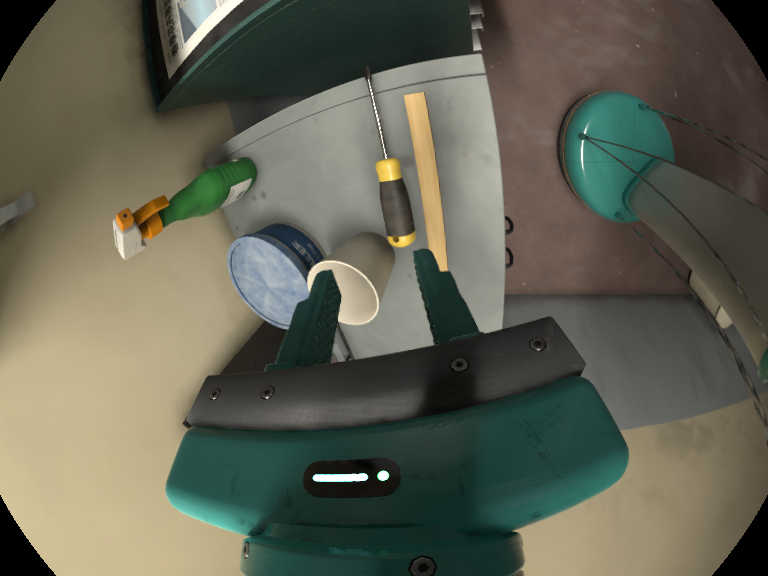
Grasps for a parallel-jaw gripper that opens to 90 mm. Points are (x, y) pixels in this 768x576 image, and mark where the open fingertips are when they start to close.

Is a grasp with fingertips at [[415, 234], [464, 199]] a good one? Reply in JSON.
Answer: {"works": false, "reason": "finger_hits_object"}

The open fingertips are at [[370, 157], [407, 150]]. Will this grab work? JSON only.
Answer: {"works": true}

